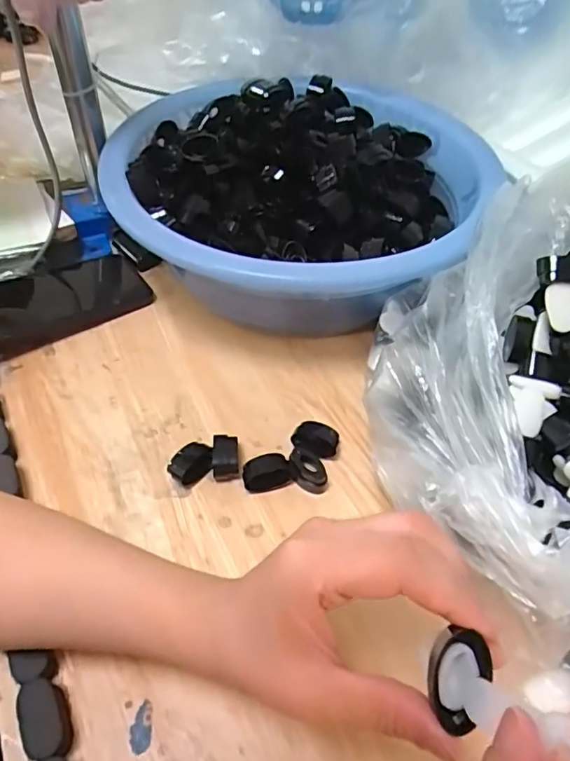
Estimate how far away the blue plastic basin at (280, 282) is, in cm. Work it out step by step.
Edge pixels: (97, 171), (504, 181)
Physical size ≈ 39.6 cm
Size in pixels = √((504 - 97)² + (181 - 171)²) = 407 px
Focal length ≈ 530 px
Distance = focal length × physical size / size in pixels = 530 × 39.6 / 407 = 51.6 cm
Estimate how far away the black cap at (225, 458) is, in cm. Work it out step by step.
Edge pixels: (225, 435), (225, 481)
Physical size ≈ 3.4 cm
Size in pixels = 481 - 435 = 46 px
Distance = focal length × physical size / size in pixels = 530 × 3.4 / 46 = 39.2 cm
